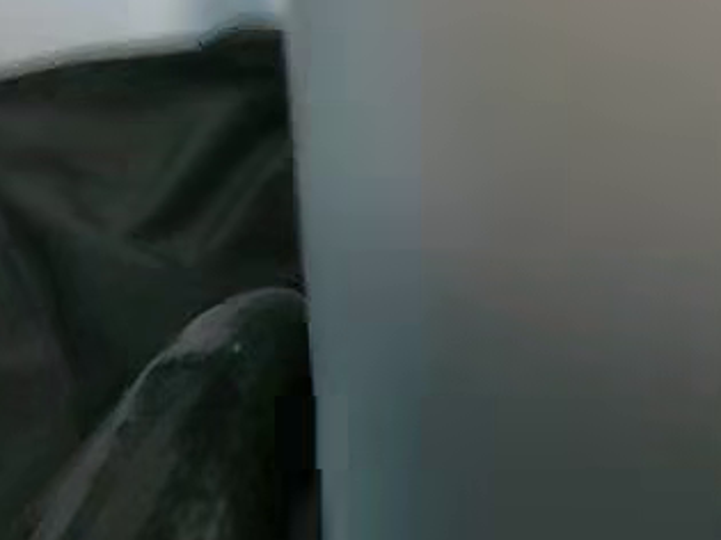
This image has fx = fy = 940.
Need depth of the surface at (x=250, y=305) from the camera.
Around 8.1 cm

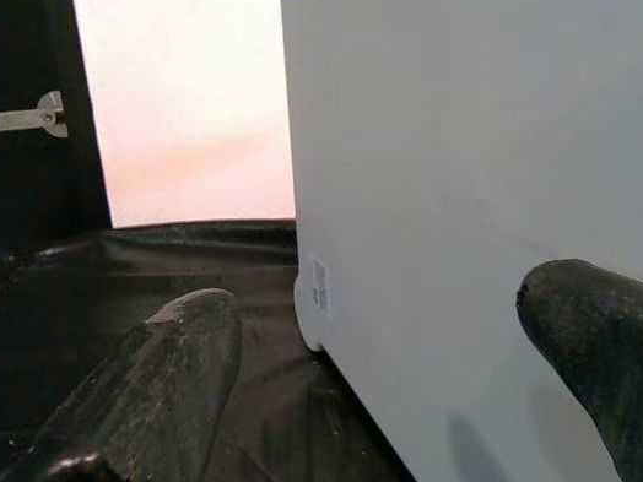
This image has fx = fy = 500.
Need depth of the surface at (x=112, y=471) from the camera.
Around 5.8 cm

